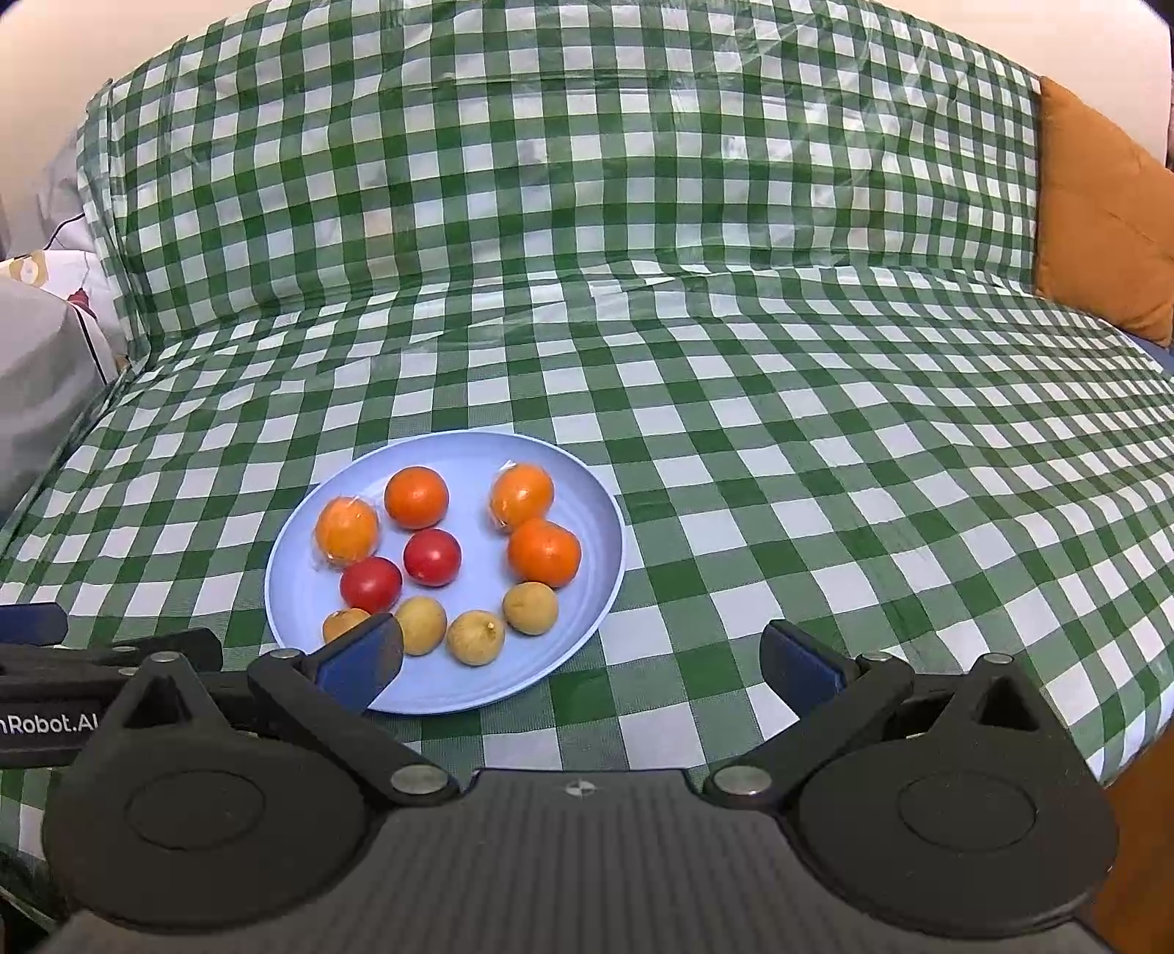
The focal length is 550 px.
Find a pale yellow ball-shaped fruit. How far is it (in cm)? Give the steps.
Position in the image: (422, 617)
Opposite edges: (414, 596), (430, 651)
Apparent span = √((430 − 414)² + (651 − 596)²) = 57 px
Actual span ≈ 2.8 cm
Depth = focal length × actual span / apparent span = 550 × 2.8 / 57 = 27.0 cm
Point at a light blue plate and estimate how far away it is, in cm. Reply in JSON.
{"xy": [299, 588], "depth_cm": 28.0}
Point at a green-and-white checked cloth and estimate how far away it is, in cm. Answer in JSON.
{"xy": [719, 249], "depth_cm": 62.9}
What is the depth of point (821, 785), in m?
0.05
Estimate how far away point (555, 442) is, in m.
0.39
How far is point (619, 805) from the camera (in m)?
0.05
